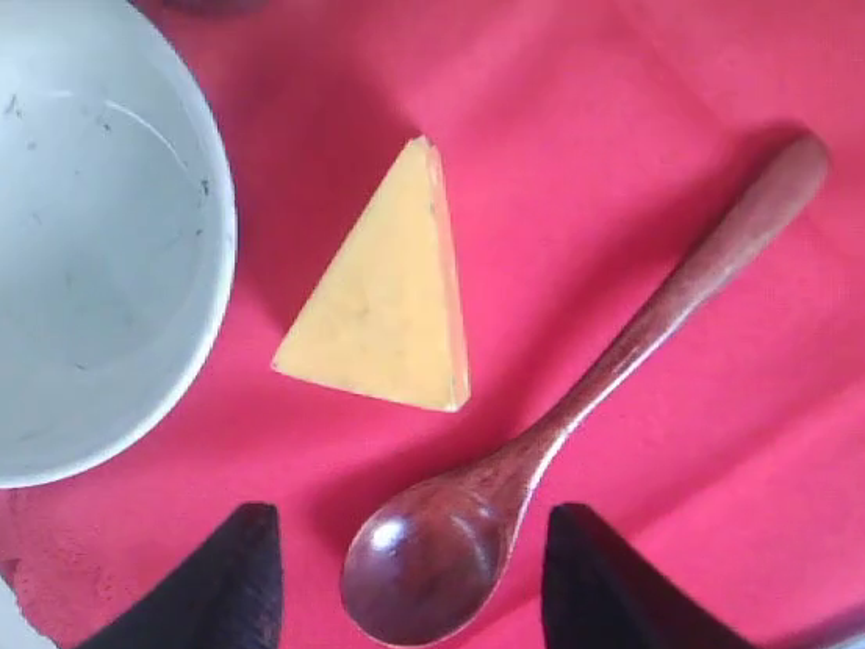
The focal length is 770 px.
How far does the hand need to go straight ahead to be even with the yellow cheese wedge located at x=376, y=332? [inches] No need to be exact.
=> 3 inches.
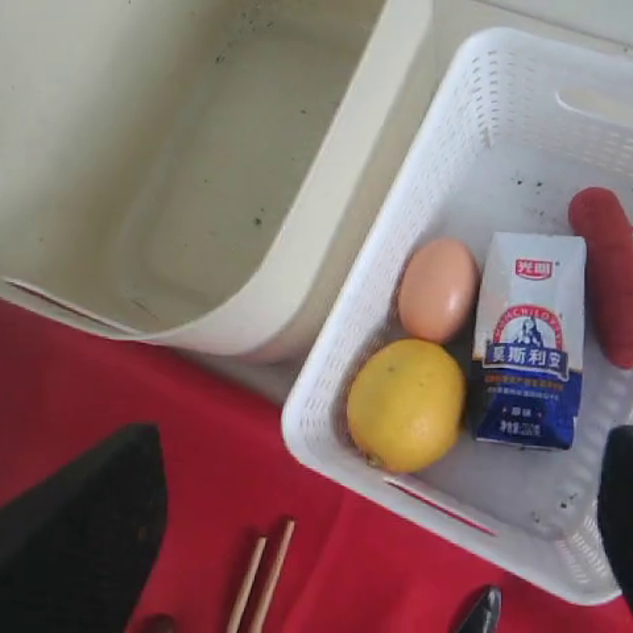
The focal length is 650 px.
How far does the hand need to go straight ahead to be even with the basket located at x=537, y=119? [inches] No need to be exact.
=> 10 inches.
